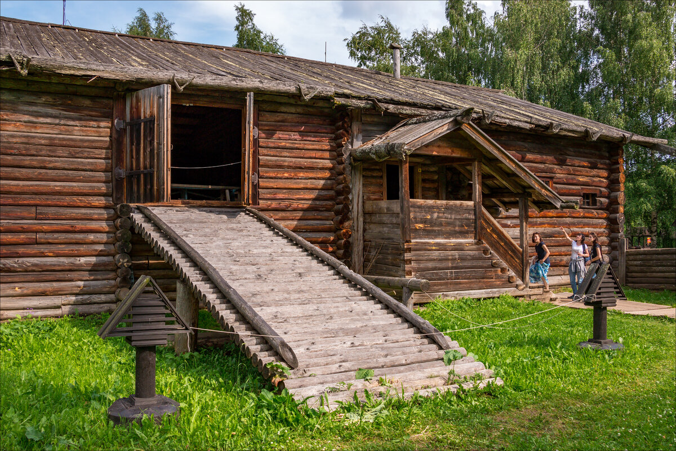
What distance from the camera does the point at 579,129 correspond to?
46.1ft

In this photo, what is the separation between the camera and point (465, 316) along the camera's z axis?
399 inches

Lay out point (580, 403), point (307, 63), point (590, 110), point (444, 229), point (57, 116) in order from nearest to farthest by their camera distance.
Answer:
point (580, 403) → point (57, 116) → point (444, 229) → point (307, 63) → point (590, 110)

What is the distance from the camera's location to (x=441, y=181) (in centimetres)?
1358

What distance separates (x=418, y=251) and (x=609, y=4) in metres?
22.7

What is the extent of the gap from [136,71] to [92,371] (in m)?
5.08

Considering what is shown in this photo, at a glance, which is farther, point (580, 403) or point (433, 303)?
point (433, 303)

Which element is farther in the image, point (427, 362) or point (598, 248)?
point (598, 248)

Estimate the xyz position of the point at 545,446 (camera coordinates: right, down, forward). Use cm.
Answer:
(175, 187, 482)

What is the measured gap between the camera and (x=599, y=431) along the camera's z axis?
524 cm

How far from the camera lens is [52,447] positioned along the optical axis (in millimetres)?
4496

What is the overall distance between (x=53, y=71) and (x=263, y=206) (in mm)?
4222

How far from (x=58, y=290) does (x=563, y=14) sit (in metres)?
27.6

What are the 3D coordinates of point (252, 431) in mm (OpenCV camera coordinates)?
(-732, 1757, 4852)

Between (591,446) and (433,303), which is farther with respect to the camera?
(433,303)

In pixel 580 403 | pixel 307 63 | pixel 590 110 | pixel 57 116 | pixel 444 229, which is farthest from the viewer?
pixel 590 110

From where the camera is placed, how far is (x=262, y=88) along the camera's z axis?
10.2 m

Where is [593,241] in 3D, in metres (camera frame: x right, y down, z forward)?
(6.04, 0.39, 13.45)

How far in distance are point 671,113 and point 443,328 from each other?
21.7 metres

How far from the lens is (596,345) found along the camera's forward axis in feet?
25.7

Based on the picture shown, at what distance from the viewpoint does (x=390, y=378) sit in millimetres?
5820

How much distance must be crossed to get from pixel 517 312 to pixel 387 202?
3.24m

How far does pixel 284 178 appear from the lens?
11.3 meters
